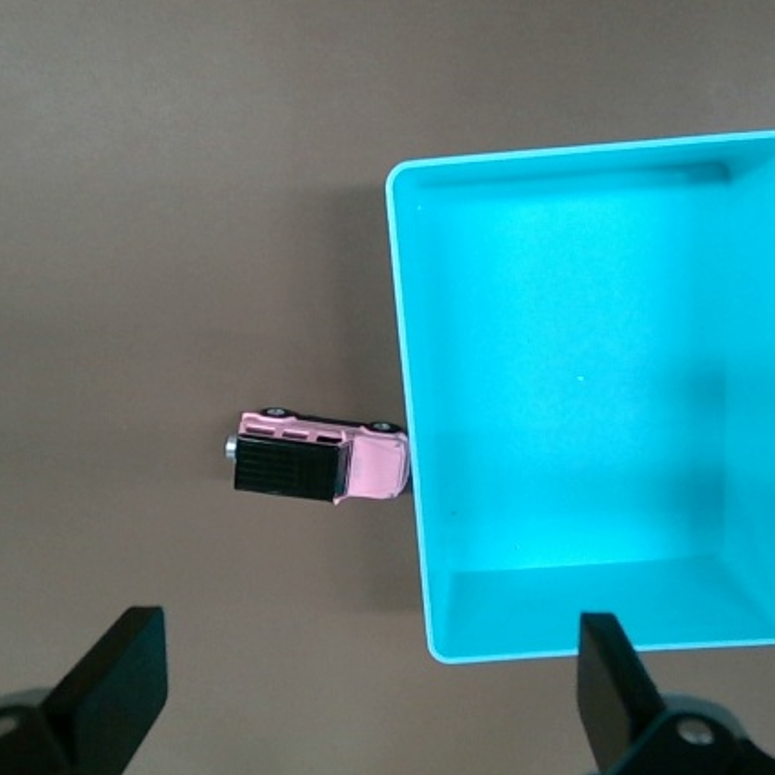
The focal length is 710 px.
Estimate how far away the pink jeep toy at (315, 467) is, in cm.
50.8
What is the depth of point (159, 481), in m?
0.550
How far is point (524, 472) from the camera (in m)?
0.540
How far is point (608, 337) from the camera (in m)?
0.516
